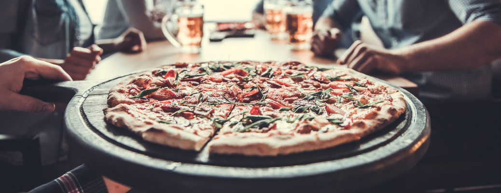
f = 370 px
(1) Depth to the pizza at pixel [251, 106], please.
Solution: I'd estimate 44.4 centimetres.
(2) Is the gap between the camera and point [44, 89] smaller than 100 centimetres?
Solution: yes
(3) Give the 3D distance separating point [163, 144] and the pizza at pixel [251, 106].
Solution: That's roughly 14.4 centimetres.
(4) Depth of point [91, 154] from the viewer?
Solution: It's 32.5 centimetres away.
